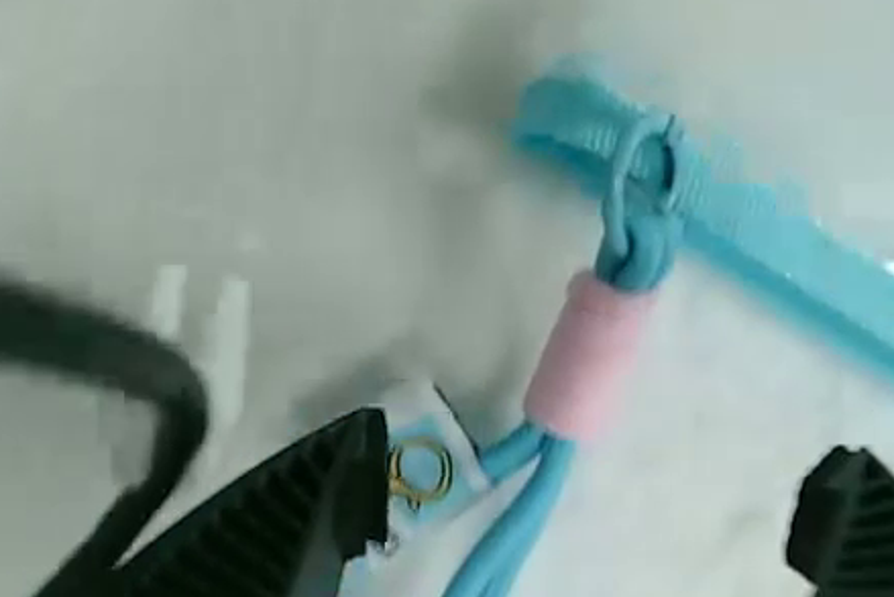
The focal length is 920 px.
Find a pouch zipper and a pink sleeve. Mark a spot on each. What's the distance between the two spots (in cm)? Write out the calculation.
Pouch zipper: at (644, 168), depth ≈ 16.4 cm
Pink sleeve: at (579, 382), depth ≈ 16.8 cm
Gap in the image plane ≈ 4.0 cm
Depth gap = 16.8 - 16.4 = 0.4 cm
Straight-line distance = sqrt(gap in the image plane^2 + depth gap^2) = sqrt(4.0^2 + 0.4^2) = 4.0 cm
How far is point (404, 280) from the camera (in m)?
0.176
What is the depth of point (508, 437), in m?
0.176
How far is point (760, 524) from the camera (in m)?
0.184
